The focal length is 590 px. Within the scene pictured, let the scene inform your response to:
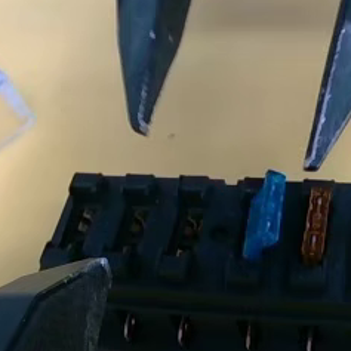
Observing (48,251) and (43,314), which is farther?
(48,251)

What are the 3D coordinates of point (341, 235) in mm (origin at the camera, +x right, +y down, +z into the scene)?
(37, 13, 128)

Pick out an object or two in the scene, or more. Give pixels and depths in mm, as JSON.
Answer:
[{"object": "orange-brown fuse", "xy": [319, 219], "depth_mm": 127}, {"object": "blue fuse", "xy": [266, 213], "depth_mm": 130}]

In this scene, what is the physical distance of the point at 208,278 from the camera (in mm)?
130

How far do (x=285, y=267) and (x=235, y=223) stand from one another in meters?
0.017

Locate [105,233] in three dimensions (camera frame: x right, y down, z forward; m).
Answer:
(-0.017, 0.014, 0.145)

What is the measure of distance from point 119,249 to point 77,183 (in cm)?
2.3

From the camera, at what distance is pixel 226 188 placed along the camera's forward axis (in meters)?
0.143

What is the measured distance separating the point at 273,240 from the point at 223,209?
0.017 m

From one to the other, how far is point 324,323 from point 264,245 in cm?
2.2

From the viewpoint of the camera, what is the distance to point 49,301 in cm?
7.8

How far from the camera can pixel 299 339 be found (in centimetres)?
13.0

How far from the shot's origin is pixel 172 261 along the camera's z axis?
0.133 meters

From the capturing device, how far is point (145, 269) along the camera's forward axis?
13.7 cm

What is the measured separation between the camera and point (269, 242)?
0.128 m

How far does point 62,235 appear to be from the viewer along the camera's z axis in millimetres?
149

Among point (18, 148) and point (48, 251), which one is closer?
point (48, 251)
